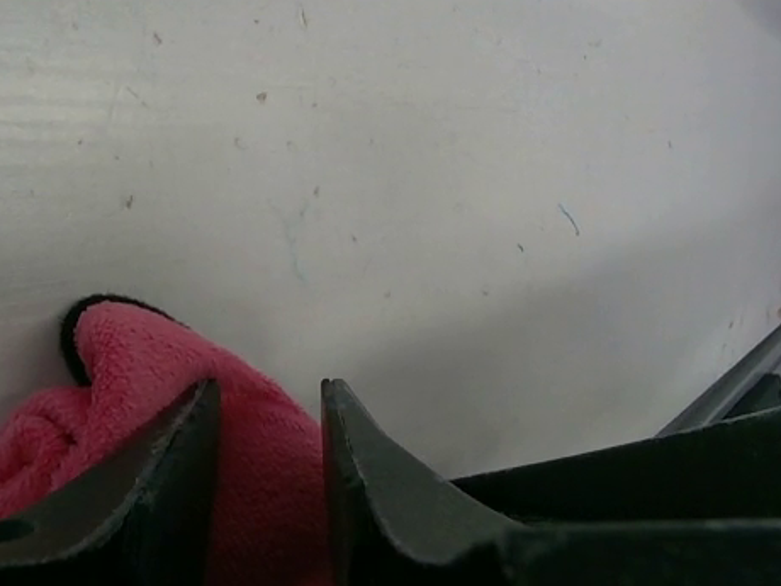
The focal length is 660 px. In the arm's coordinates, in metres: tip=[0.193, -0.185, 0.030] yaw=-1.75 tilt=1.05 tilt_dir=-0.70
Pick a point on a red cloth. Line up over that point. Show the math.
Red cloth: pixel (267, 566)
Where the gripper would land: (269, 388)
Error right in the picture ≈ -0.011 m
Error up in the picture ≈ -0.033 m
Picture right, in the arm's axes = (cos(yaw), sin(yaw)) = (cos(-1.75), sin(-1.75)) = (-0.178, -0.984)
Picture up, in the arm's axes = (-sin(yaw), cos(yaw)) = (0.984, -0.178)
Move = error right × picture right + error up × picture up = -0.011 × (-0.178, -0.984) + (-0.033) × (0.984, -0.178) = (-0.031, 0.017) m
Target = tip + move = (0.193, -0.185) + (-0.031, 0.017) = (0.162, -0.168) m
Distance to move = √((-0.031)² + 0.017²) = 0.035 m
Lined up to begin with (within 0.02 m)? 0.035 ≥ 0.02, so no
